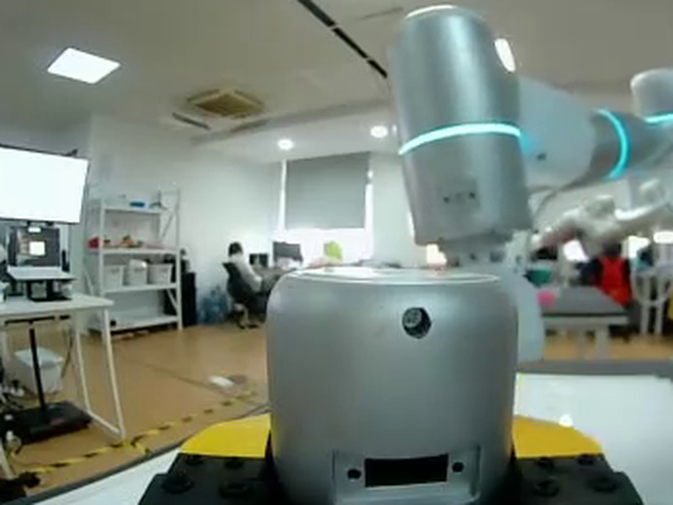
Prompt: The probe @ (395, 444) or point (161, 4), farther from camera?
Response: point (161, 4)

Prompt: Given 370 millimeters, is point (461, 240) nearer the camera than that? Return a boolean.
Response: true

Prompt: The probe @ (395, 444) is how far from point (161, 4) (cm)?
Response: ~307.1 centimeters

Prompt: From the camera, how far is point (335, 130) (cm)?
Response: ~486.1 centimeters

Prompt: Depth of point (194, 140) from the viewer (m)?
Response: ~5.344 meters

